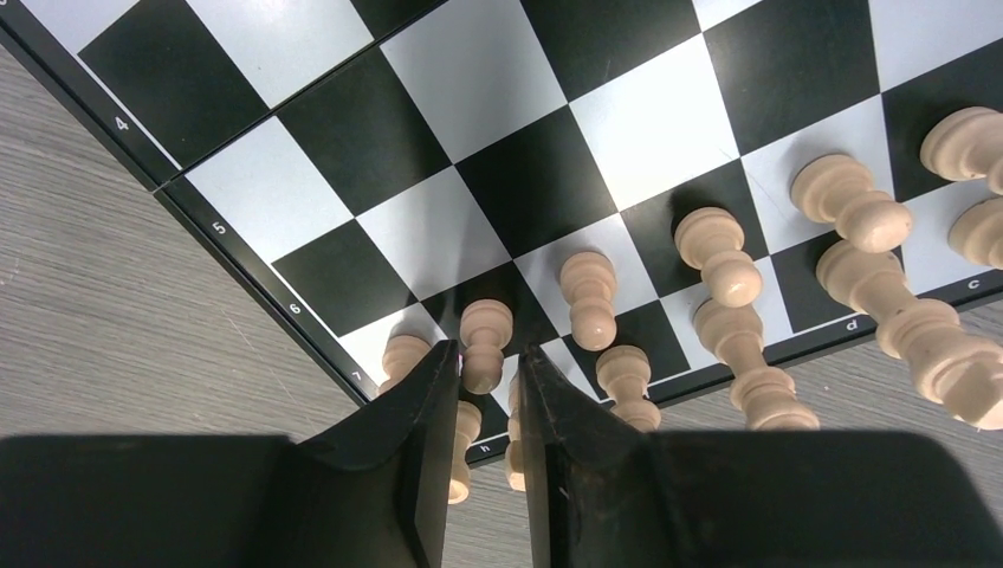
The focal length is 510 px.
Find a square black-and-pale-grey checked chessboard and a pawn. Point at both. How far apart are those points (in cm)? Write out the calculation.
Square black-and-pale-grey checked chessboard: at (399, 147), depth: about 12.6 cm
Pawn: at (838, 198), depth: about 11.4 cm
Offset across the image: about 10.2 cm
Depth offset = 12.6 - 11.4 = 1.2 cm
Total distance = sqrt(offset across the image^2 + depth offset^2) = sqrt(10.2^2 + 1.2^2) = 10.3 cm
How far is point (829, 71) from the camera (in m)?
0.112
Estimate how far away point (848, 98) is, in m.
0.115
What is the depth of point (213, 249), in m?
0.146
